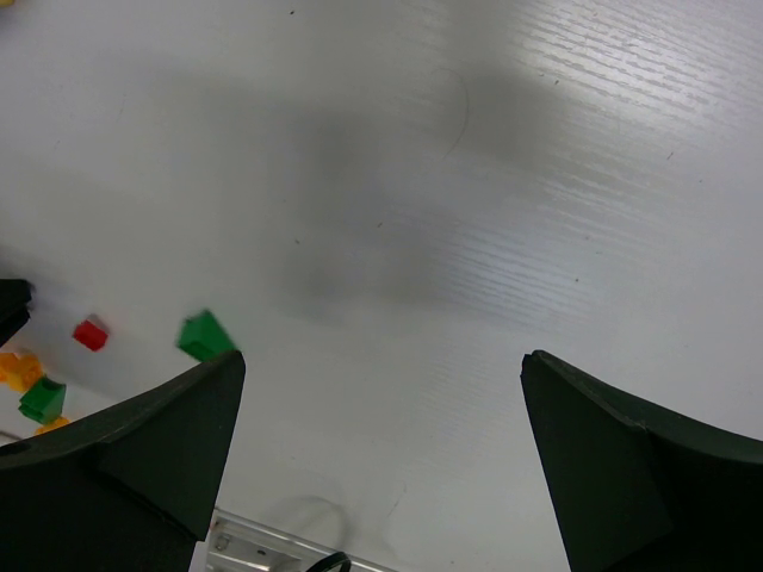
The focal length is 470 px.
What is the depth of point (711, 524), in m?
0.064
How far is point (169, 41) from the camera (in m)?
0.187
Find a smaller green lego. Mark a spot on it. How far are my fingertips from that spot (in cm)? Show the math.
Where the fingertips would meet: at (381, 360), depth ~ 14.9 cm
Smaller green lego: at (41, 405), depth ~ 29.4 cm
Ahead = object depth - fingertip depth = 29.4 - 14.9 = 14.5 cm
Right of the fingertips ~ -21.9 cm
Down from the fingertips ~ 5.1 cm
Straight-line distance = sqrt(ahead**2 + right**2 + down**2) = sqrt(14.5**2 + (-21.9)**2 + 5.1**2) = 26.8 cm
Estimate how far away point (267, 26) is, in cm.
17.8
